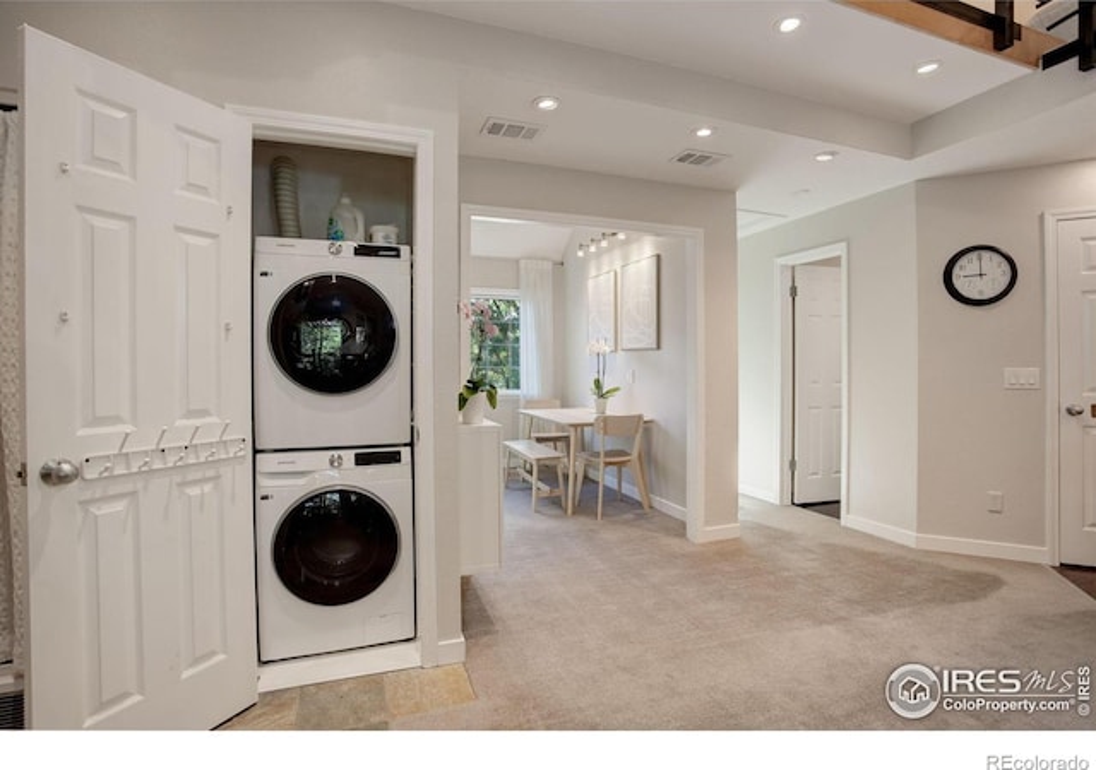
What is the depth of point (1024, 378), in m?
3.469
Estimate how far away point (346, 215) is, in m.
2.420
